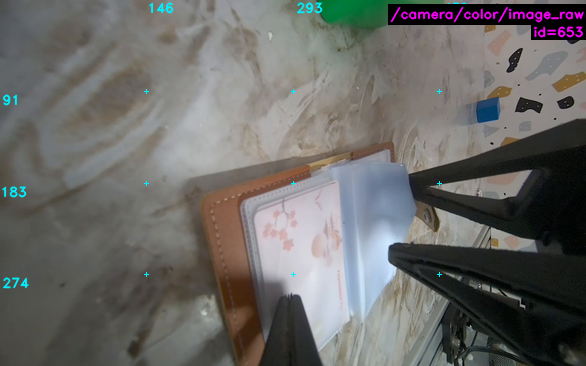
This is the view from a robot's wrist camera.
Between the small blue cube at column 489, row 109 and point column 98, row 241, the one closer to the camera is point column 98, row 241.
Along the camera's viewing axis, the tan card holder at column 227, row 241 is 8.2 centimeters out.
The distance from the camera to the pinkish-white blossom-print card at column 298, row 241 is 10.3 centimeters.
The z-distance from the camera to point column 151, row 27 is 7.1 centimeters.
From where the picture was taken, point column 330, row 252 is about 11.9 centimeters away.
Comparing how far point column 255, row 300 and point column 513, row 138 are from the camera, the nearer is point column 255, row 300.
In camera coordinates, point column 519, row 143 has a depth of 10.4 centimeters.
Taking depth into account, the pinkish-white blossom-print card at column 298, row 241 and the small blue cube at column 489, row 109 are 51.0 centimeters apart.
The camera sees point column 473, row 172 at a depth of 11.2 centimeters.
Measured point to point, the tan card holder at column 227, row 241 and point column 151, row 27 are 7.6 centimeters apart.
